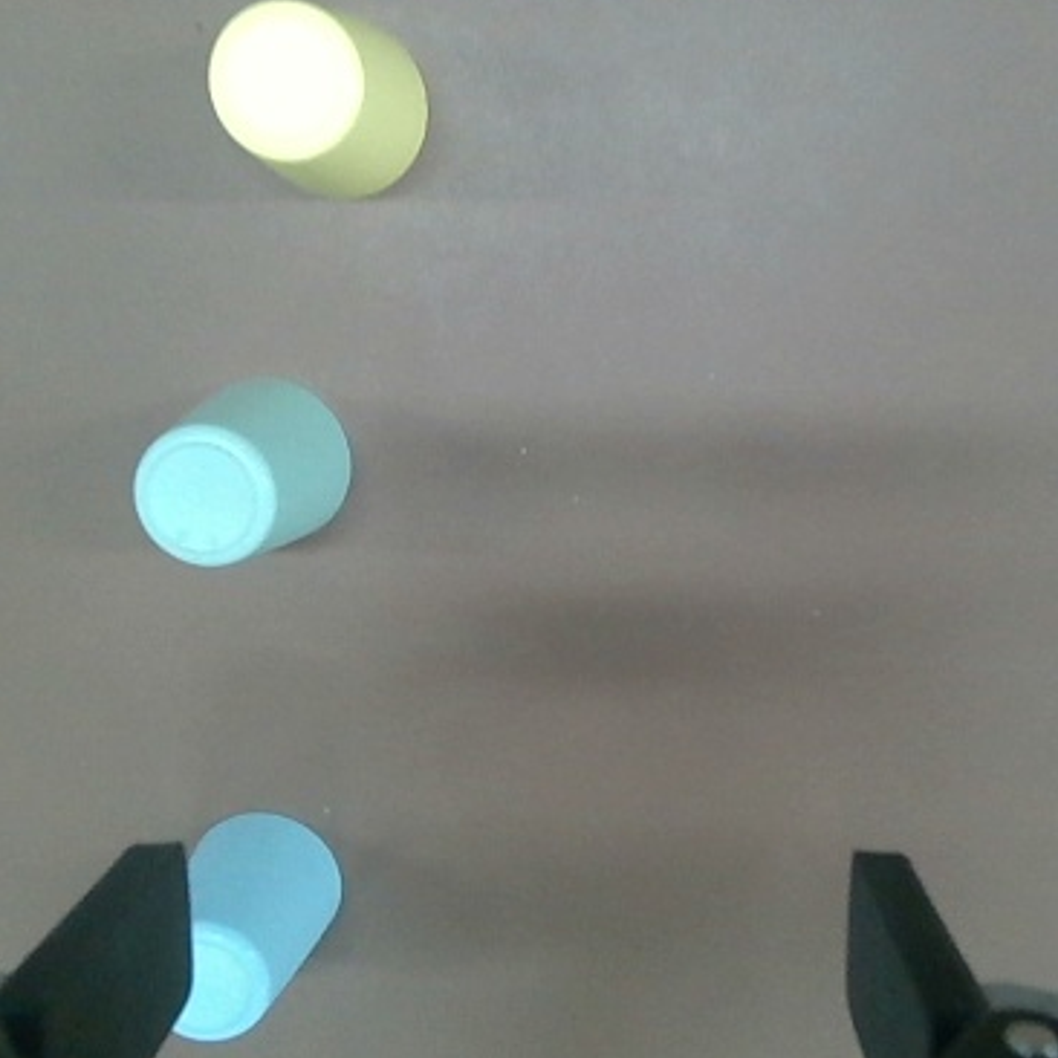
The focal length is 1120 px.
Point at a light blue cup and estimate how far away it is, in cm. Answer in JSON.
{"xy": [255, 466], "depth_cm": 42.6}
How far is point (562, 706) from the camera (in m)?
0.532
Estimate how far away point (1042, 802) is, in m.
0.535
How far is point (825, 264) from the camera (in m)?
0.490
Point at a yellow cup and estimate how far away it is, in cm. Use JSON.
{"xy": [313, 88], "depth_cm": 40.0}
